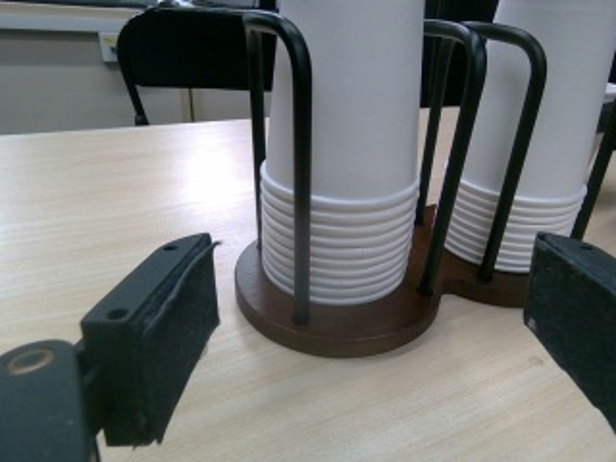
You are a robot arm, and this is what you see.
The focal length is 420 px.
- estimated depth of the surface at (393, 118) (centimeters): 16.3
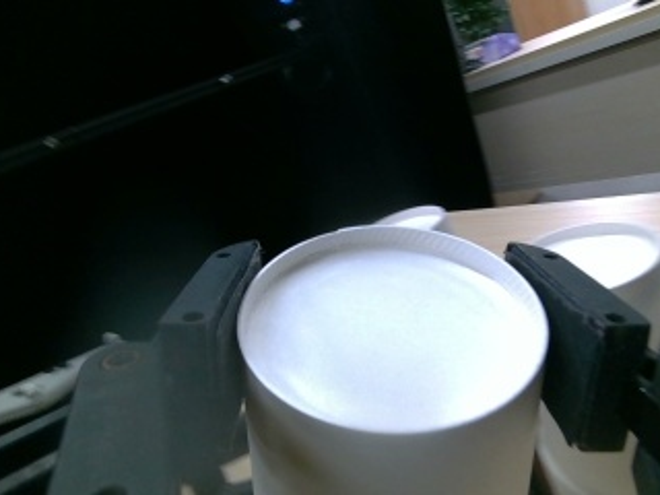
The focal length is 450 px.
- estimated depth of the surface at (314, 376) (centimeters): 7.5
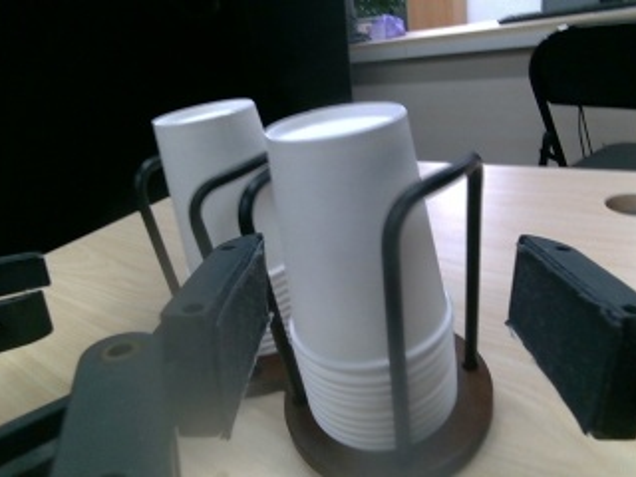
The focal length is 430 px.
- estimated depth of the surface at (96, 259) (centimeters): 47.4
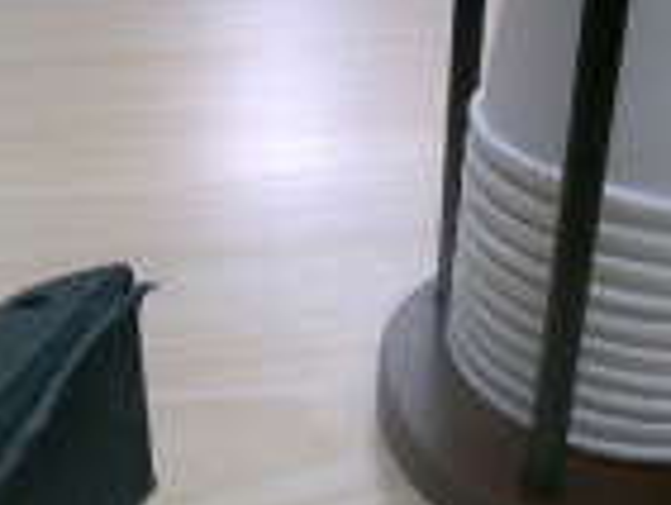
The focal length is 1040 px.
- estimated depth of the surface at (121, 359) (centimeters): 9.2
